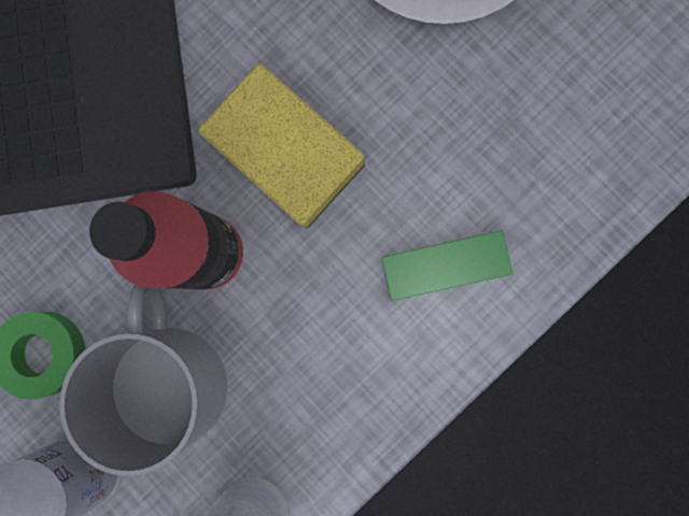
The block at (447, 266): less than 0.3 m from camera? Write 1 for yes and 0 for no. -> 0
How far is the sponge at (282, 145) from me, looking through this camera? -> 0.458 m
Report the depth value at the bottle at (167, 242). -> 0.351 m
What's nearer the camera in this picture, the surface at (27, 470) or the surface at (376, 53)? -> the surface at (27, 470)
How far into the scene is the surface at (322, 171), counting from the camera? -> 0.455 m
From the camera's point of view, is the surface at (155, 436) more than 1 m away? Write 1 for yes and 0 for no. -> 0
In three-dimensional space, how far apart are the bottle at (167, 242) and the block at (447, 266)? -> 0.200 m
